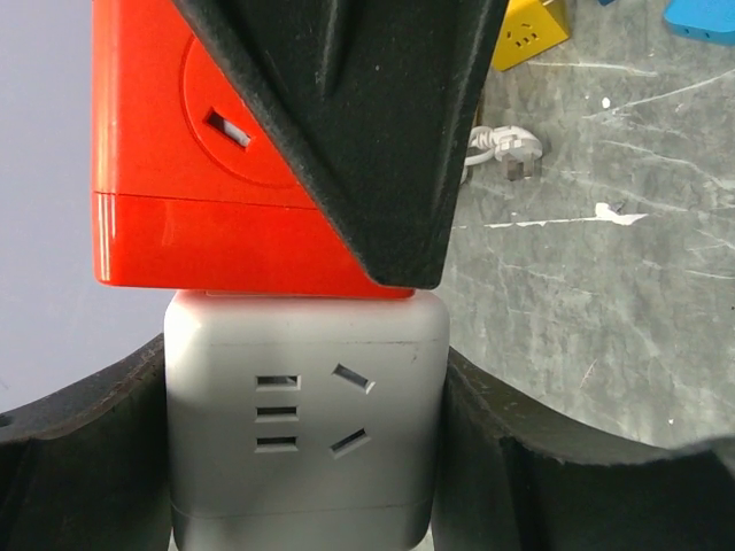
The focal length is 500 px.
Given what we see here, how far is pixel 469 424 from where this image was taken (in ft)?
0.30

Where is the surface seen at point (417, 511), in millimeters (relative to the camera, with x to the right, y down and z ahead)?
(10, 49, 104)

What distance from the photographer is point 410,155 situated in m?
0.08

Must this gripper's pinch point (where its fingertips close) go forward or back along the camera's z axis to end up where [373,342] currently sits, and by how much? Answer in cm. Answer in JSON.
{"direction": "back", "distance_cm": 5.3}

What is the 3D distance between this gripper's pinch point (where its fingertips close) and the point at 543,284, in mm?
257

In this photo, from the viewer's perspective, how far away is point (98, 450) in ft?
0.25

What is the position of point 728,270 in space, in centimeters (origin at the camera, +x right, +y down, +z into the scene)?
(20.2, -0.3, 29.2)

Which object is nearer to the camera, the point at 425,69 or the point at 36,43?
the point at 425,69

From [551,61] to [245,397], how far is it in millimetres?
394

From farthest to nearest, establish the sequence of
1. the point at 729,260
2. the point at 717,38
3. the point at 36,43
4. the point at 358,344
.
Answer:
1. the point at 36,43
2. the point at 717,38
3. the point at 729,260
4. the point at 358,344

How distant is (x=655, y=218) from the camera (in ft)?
1.06

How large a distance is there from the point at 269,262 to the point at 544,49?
0.39 m

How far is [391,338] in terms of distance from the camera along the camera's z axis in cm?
9.6

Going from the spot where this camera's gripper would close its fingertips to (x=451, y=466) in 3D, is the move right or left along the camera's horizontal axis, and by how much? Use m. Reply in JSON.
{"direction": "right", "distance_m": 0.035}

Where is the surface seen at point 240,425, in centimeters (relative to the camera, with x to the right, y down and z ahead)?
(-2.4, 2.9, 9.3)

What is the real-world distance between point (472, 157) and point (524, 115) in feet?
0.17

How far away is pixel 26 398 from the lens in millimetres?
576

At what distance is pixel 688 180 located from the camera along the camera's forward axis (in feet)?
1.03

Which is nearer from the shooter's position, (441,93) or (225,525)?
(441,93)

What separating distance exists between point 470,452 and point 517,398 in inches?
0.54

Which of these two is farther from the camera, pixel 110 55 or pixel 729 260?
pixel 729 260

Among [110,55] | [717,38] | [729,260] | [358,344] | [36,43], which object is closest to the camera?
[110,55]

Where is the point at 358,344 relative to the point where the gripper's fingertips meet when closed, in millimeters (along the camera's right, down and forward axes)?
(16, -5, -53)

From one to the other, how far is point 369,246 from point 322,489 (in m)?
0.05

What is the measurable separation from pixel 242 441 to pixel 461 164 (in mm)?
64

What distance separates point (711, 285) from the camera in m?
0.30

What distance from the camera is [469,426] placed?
0.297 feet
